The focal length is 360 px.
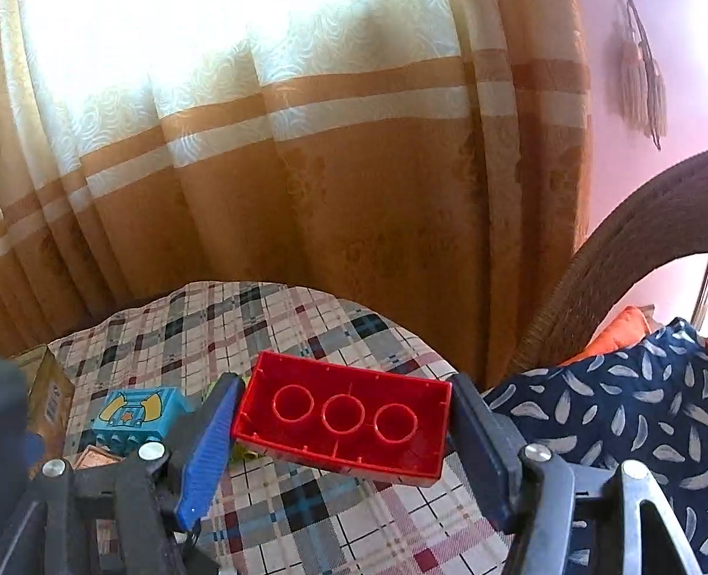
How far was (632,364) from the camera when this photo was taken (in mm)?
243

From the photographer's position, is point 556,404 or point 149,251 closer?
point 556,404

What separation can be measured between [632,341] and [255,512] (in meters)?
0.41

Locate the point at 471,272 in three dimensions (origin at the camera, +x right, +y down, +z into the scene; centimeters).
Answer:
(14.1, -1.8, 41.9)

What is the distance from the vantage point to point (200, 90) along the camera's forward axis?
13.87 inches

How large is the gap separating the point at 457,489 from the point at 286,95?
14.47 inches

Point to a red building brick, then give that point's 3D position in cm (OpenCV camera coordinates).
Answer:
(343,418), at (-0.3, 3.9, 10.3)

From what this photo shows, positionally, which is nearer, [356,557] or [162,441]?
[162,441]

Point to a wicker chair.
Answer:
[691,232]

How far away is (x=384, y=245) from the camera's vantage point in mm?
466

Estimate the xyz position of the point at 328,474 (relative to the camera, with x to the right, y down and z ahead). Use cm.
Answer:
(-1.3, 9.6, 16.8)

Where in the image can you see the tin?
(96, 459)

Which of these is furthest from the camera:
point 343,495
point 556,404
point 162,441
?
point 556,404

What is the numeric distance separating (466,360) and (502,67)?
37.5cm

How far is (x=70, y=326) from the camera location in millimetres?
523

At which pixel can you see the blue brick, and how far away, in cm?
(139,415), 18.8 cm

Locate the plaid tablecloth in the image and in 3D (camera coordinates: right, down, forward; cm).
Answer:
[338, 544], at (-0.6, 11.5, 13.2)

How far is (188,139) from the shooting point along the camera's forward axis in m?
0.36

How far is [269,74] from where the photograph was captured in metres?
0.32

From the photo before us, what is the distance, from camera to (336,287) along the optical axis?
17.75 inches

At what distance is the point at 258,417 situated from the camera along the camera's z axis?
4.01 inches

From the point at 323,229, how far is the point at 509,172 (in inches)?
8.46

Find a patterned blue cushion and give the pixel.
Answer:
(661, 438)
